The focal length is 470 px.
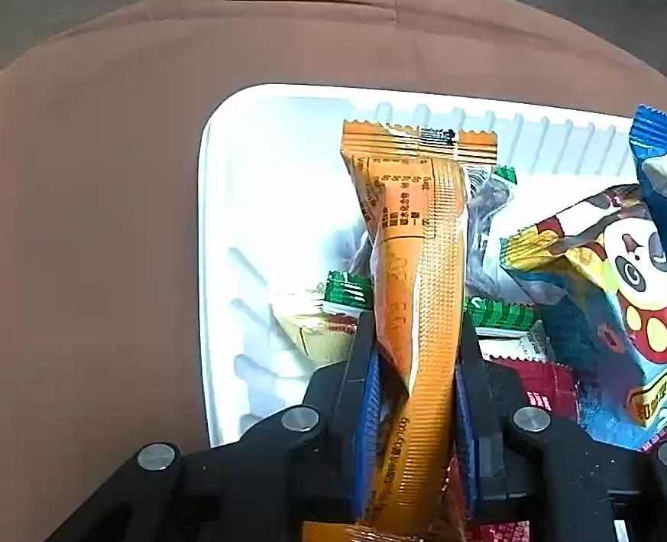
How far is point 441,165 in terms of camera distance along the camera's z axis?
0.11 meters

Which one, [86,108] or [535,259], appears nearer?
[535,259]

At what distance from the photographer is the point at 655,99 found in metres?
0.28

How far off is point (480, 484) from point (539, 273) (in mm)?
79

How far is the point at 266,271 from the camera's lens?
0.16 m

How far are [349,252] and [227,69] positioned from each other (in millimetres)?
112

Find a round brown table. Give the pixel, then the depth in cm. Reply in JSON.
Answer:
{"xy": [46, 216], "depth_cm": 15.6}

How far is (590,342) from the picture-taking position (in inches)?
4.91

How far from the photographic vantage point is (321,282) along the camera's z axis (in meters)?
0.16

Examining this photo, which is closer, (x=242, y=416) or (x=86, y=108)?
(x=242, y=416)

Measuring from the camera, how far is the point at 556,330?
0.14 metres

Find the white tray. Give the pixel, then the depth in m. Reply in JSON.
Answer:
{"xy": [215, 209], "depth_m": 0.148}

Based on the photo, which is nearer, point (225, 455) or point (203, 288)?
point (225, 455)

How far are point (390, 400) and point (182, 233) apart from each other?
9.9 centimetres

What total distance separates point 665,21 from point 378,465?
225.2 cm

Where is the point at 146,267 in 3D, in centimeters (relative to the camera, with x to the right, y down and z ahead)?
(-6.5, 0.0, 15.6)

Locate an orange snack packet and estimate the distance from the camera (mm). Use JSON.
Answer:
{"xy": [417, 285], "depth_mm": 105}

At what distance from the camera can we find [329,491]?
72mm

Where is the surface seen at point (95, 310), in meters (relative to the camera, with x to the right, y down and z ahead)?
(-0.081, 0.015, 0.146)

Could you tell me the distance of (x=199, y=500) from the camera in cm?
7.2
